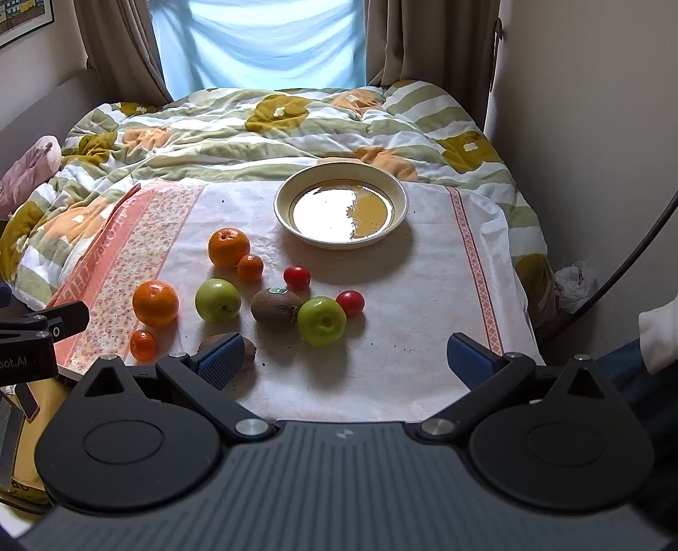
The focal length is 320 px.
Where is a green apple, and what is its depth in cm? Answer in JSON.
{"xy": [321, 321], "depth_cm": 32.0}
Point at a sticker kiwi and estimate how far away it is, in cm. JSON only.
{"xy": [276, 308], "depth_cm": 33.4}
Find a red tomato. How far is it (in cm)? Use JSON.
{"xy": [351, 302], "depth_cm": 35.8}
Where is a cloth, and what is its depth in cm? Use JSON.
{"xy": [402, 339], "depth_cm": 35.0}
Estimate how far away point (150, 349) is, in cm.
31.3
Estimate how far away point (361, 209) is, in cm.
48.9
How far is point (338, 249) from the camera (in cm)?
42.4
